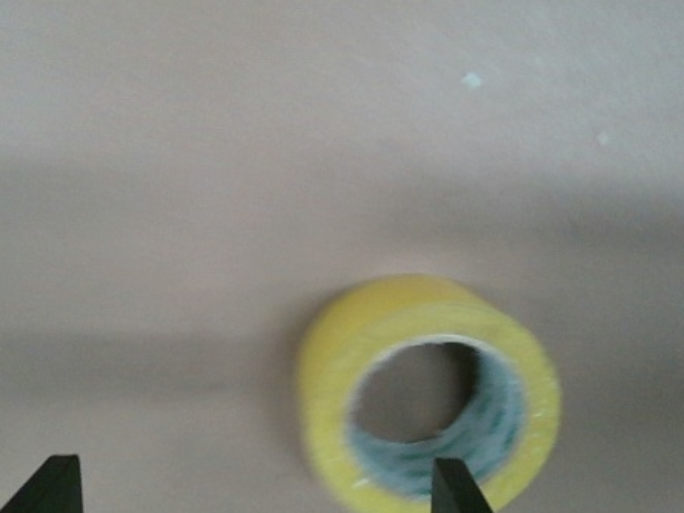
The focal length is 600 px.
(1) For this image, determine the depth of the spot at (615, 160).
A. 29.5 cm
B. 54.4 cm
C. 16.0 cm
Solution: A
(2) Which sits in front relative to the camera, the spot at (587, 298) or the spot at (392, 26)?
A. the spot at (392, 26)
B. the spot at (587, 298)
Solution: A
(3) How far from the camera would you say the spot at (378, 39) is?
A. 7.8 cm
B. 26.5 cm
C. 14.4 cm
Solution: B
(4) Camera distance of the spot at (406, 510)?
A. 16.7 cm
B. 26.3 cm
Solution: B
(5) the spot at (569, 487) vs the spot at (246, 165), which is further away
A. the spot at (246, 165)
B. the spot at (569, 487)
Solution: B
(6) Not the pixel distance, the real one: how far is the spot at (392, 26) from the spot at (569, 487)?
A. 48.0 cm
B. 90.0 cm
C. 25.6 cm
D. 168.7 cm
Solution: C
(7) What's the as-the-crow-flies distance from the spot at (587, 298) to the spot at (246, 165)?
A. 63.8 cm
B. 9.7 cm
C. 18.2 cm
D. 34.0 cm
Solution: C
